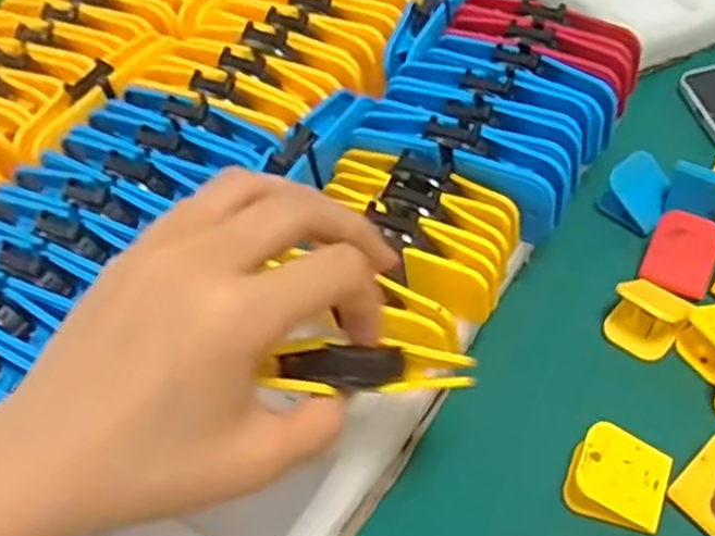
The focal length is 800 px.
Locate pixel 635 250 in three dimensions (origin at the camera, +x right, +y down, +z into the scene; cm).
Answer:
(15.7, -1.0, 43.2)

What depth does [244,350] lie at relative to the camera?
23.9 centimetres

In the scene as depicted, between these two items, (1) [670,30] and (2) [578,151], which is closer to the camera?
(2) [578,151]

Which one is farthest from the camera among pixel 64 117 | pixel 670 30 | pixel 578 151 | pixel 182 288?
pixel 670 30

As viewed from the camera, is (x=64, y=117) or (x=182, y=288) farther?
(x=64, y=117)

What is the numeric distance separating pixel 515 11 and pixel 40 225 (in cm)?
28.2

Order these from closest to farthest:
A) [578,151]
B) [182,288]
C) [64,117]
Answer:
[182,288], [578,151], [64,117]

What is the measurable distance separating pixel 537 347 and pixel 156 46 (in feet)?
0.948

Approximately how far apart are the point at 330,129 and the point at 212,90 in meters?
0.078

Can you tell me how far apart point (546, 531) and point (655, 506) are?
49mm

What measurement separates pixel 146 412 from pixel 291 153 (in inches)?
8.36

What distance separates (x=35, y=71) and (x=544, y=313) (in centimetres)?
33.3

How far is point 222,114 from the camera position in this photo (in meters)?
0.451

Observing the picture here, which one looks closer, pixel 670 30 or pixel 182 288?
pixel 182 288

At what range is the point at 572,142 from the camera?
402 mm

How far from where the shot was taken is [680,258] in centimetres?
40.4

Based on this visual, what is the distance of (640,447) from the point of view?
342 mm

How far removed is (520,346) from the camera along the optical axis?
406 millimetres

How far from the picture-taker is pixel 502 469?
1.195ft

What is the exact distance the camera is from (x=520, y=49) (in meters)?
0.445

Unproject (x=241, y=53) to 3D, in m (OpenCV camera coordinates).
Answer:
(-0.063, -0.122, 0.481)

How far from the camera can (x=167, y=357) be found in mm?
234

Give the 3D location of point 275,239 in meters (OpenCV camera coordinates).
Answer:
(-0.024, -0.008, 0.259)
